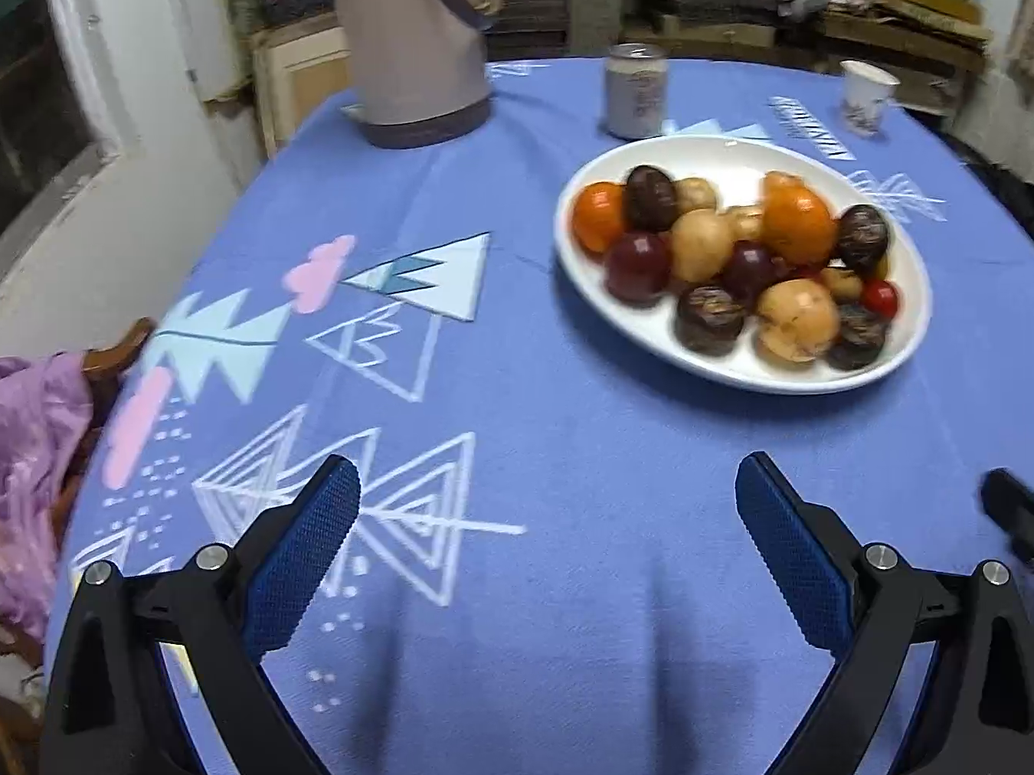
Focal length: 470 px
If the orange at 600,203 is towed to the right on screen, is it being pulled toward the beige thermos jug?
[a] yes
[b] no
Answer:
b
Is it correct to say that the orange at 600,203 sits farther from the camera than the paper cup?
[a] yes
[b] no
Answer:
b
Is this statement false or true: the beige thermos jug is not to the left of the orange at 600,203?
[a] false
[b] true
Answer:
a
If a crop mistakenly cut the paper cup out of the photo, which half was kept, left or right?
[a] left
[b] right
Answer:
a
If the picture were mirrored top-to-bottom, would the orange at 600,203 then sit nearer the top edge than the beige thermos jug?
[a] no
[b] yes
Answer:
b
